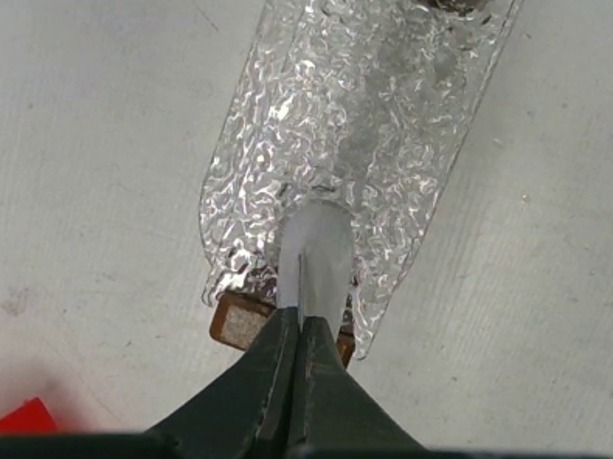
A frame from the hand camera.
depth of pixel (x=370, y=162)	31cm
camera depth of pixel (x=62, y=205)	33cm
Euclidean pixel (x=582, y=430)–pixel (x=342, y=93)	23cm
